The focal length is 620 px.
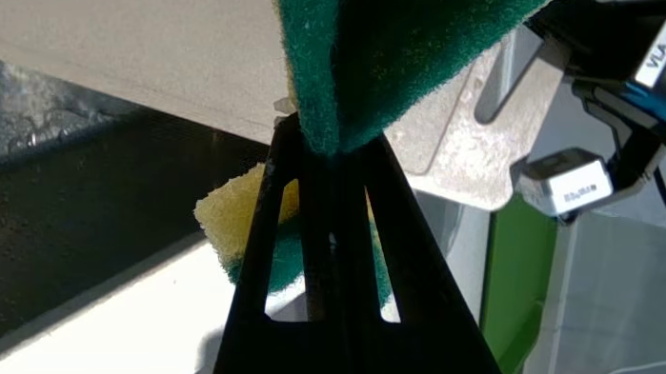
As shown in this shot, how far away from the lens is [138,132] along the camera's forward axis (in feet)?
1.857

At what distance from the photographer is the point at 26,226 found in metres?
0.421

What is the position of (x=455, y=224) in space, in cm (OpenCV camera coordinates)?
(14.6, 4.4, 77.3)

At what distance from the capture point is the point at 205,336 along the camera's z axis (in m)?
0.433

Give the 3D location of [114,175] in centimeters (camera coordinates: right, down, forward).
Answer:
(-17.9, -0.9, 49.0)

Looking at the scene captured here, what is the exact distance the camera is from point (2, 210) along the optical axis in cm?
43.5

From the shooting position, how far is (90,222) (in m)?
0.430

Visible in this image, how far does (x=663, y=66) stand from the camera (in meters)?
0.345

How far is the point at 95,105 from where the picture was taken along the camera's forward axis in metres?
0.552

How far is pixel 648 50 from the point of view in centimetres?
34.2

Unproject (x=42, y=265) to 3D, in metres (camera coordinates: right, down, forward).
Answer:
(-0.187, 0.051, 0.383)

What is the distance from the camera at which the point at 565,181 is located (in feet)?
1.202
